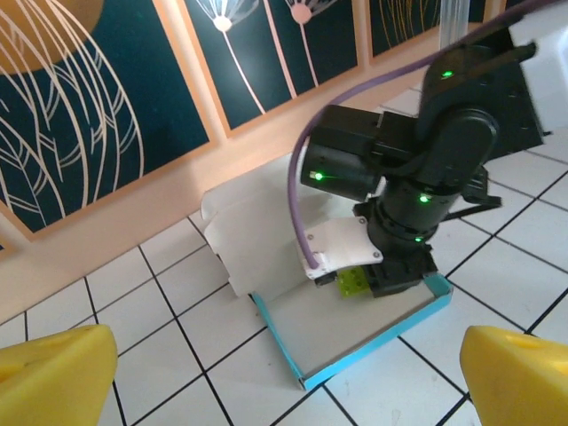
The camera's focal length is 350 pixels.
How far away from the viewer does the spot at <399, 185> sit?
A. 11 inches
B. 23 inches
A. 11 inches
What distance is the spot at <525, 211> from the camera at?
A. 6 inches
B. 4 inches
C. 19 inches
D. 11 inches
C. 19 inches
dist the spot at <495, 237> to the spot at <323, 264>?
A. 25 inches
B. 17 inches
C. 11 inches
C. 11 inches
